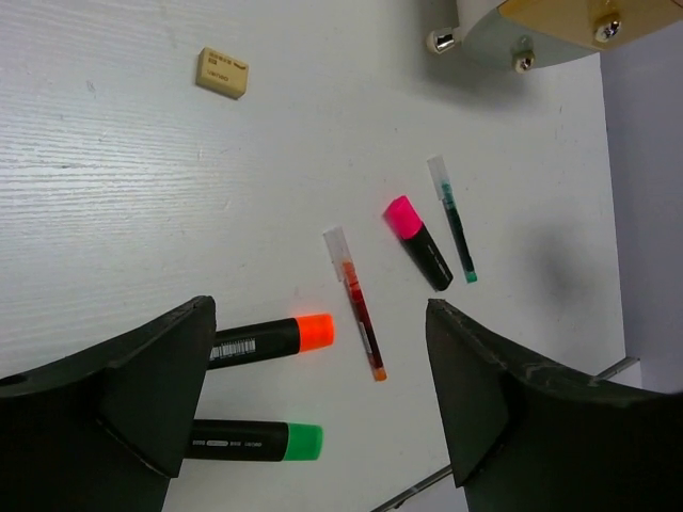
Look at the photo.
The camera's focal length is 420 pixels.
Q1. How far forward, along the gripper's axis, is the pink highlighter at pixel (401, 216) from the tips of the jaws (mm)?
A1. 192 millimetres.

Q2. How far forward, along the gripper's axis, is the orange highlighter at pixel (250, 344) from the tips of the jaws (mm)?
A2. 56 millimetres.

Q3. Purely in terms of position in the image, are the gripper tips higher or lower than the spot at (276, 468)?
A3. Higher.

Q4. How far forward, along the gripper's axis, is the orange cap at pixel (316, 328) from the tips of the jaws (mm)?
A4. 81 millimetres.

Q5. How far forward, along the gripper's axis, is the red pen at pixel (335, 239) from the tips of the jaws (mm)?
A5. 153 millimetres.

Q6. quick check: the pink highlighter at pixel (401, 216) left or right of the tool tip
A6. Right.

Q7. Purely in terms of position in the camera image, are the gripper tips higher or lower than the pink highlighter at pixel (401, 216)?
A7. Lower.

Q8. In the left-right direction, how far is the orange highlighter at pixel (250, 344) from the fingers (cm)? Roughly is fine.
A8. Left 5 centimetres.

